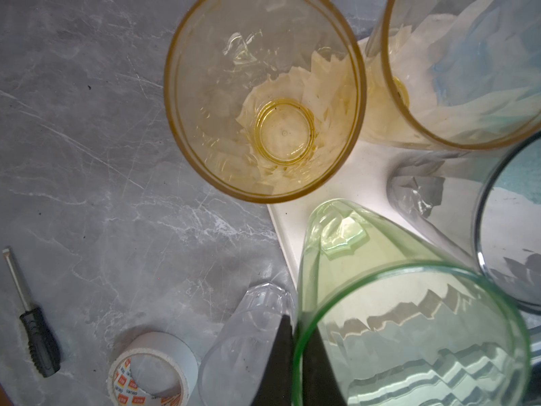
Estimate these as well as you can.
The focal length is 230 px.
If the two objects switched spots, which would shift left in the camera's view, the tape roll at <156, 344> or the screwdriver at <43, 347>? the tape roll
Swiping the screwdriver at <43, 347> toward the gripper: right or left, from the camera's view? right
